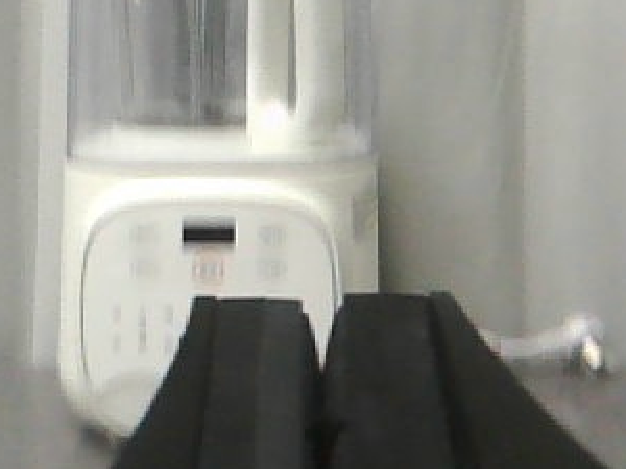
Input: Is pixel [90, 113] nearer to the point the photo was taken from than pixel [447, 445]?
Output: no
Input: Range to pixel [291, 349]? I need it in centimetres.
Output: 10.0
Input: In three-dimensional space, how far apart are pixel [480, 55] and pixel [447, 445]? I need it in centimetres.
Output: 70.5
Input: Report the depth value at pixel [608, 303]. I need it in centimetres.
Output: 79.0
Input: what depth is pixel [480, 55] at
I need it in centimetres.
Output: 76.7
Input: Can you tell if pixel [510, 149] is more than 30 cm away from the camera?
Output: yes
